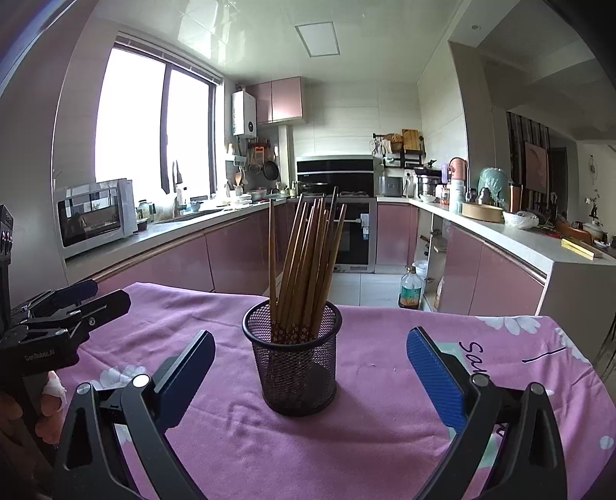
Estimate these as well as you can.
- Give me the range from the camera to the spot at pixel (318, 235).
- 253 millimeters
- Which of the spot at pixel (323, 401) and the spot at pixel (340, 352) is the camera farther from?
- The spot at pixel (340, 352)
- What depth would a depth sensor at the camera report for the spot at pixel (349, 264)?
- 2423 millimeters
